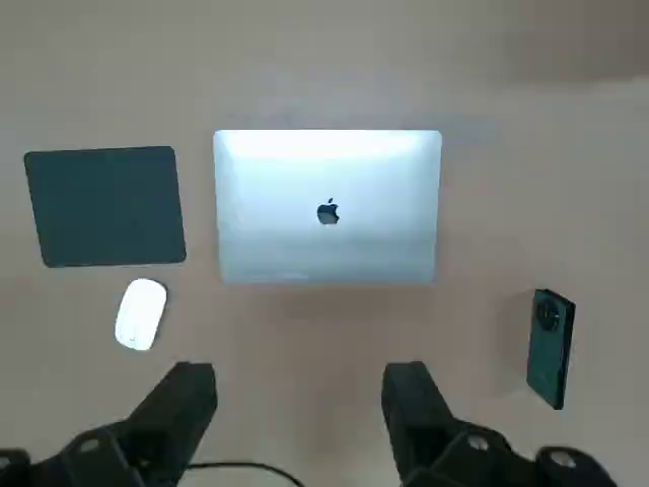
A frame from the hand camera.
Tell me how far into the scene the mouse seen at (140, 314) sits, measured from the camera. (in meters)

roughly 0.568 meters

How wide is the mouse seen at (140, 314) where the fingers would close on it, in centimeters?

roughly 6.3 centimeters

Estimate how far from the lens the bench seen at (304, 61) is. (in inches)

roughly 20.2 inches

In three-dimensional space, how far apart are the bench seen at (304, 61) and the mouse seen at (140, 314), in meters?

roughly 0.422 meters

